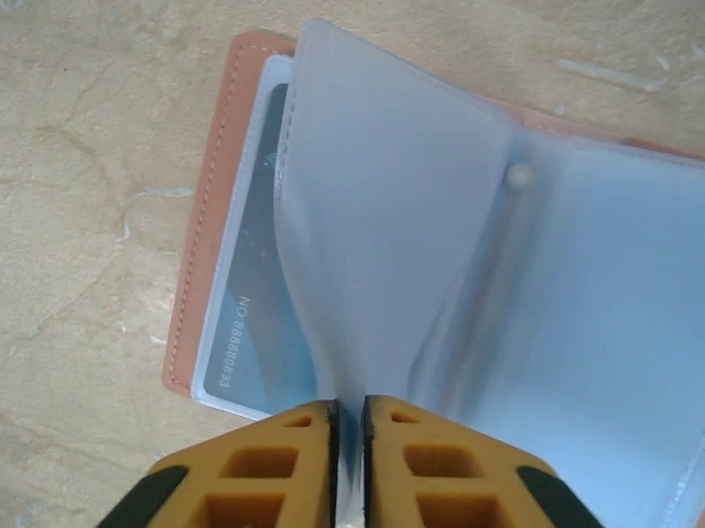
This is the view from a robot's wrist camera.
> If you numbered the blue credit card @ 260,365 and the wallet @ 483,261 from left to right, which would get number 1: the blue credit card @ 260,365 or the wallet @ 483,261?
the blue credit card
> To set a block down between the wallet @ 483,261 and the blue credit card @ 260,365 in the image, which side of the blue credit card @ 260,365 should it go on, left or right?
right
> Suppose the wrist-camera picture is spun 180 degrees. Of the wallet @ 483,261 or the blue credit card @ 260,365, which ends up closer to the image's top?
the blue credit card
